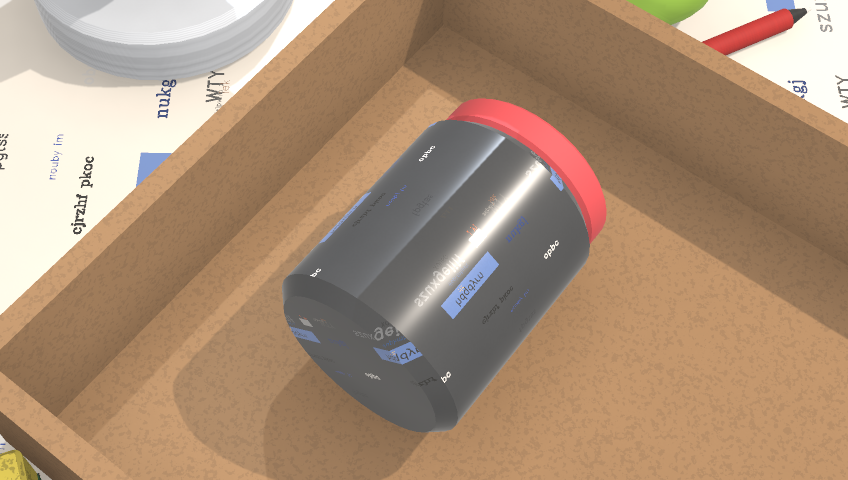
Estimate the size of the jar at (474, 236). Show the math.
True size ≈ 13.7 cm
Edge pixels: (340, 385), (565, 137)
Size in pixels = √((565 − 340)² + (385 − 137)²) = 335 px
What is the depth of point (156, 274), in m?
0.505
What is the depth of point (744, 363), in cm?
51.8
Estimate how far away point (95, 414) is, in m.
0.502
